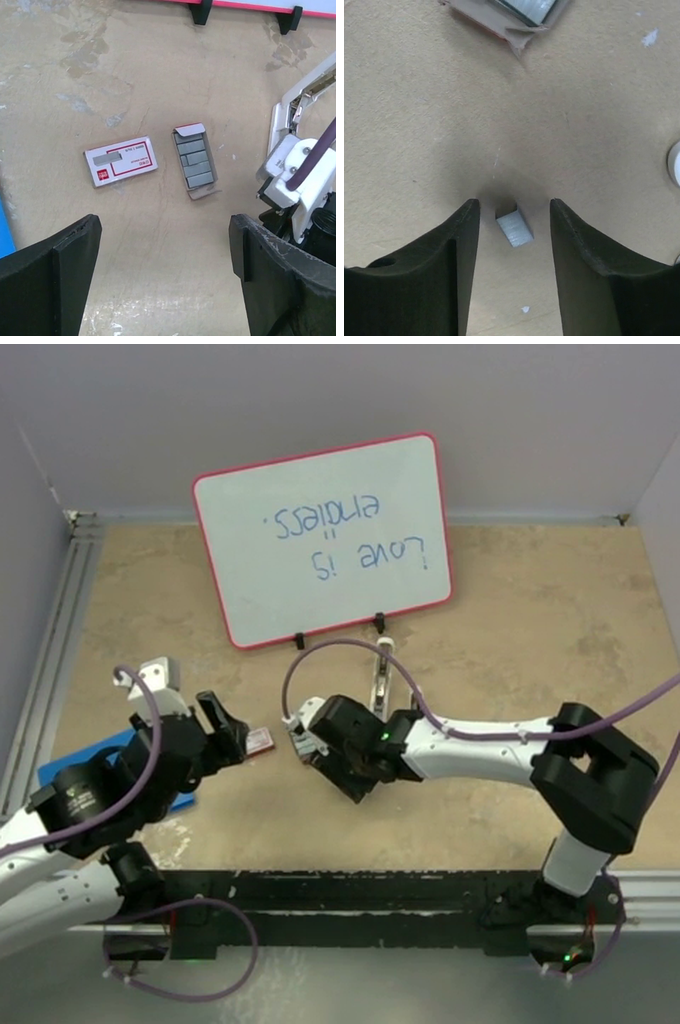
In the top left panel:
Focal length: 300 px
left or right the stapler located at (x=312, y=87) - right
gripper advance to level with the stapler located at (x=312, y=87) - 24.1 cm
